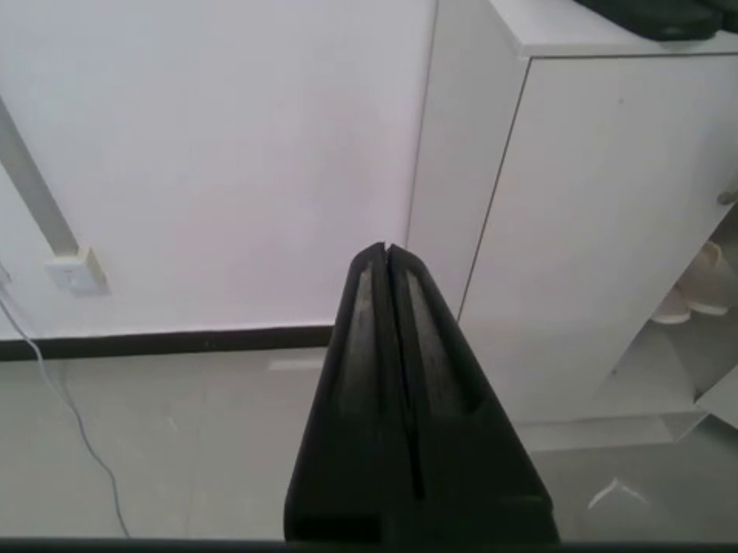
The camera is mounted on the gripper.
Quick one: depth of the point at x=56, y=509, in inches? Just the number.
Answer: 28.8
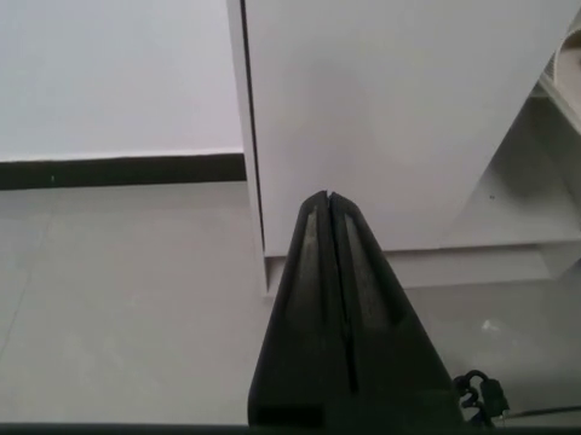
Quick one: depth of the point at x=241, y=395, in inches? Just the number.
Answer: 19.6
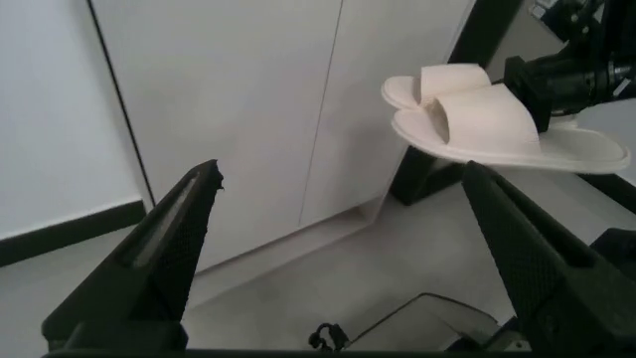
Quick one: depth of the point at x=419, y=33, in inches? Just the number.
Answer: 16.6
